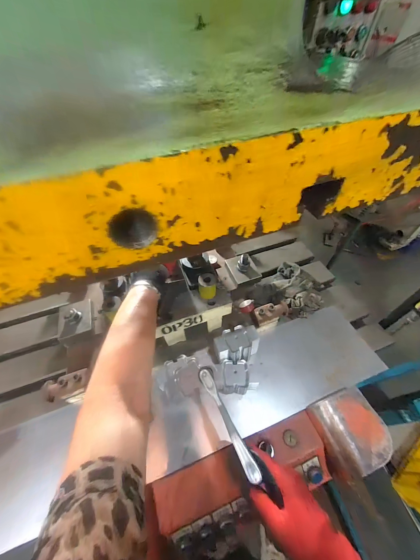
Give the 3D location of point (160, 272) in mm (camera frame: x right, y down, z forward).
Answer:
(-91, -14, 401)

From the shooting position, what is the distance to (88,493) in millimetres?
168

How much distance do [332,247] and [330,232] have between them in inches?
6.19

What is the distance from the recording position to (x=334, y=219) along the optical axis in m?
1.966

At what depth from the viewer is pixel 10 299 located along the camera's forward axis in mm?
149

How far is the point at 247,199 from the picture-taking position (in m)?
0.158

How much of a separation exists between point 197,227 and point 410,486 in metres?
0.824

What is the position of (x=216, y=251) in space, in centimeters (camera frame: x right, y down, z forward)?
(2.3, -10.2, 76.3)

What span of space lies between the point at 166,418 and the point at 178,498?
0.133 m

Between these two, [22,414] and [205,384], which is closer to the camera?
[205,384]

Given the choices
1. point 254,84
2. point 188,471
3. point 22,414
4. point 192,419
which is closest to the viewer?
point 254,84

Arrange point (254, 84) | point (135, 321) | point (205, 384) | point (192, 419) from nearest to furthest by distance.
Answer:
point (254, 84)
point (135, 321)
point (205, 384)
point (192, 419)

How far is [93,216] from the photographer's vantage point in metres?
0.127

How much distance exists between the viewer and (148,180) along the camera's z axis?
12.2 cm

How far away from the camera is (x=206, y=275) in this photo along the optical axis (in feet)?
1.662

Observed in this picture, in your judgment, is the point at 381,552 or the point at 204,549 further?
the point at 381,552

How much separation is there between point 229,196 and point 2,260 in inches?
5.70

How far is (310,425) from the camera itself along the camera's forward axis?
1.557 ft

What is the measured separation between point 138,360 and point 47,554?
162 millimetres

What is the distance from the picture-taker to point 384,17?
1.466 m

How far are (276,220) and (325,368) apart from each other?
0.500m

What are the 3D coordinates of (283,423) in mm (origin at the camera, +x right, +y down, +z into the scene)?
(165, 321, 485)
